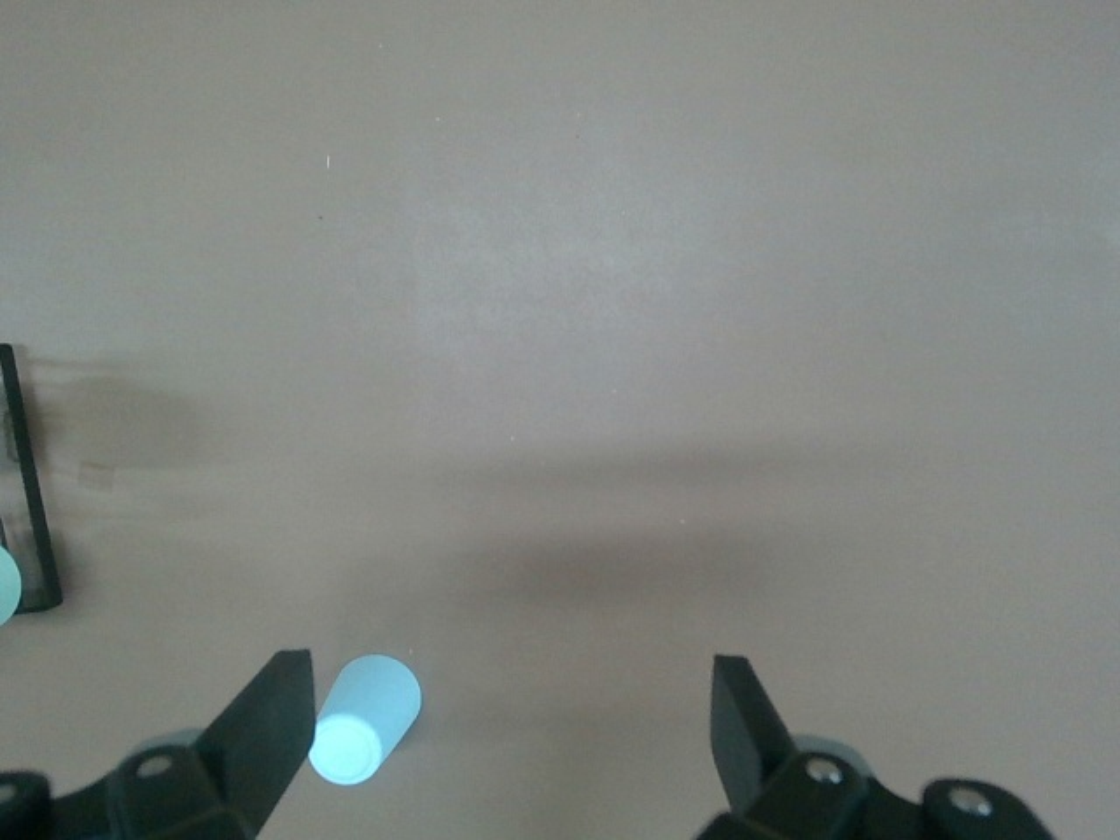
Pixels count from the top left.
(1) open gripper how much for the light blue cup at <371, 707>, in centimeters? Tell me briefly.
Solution: Around 6.6 cm, I'd say.
(2) Could you tell me how long the light blue cup at <371, 707> is in the real world, in centimeters? Tell me briefly.
Solution: close to 10.2 cm
(3) Report the depth value at the light blue cup at <371, 707>. (Unit: centimeters) Answer in a sentence.
Solution: I'd estimate 51.5 cm.
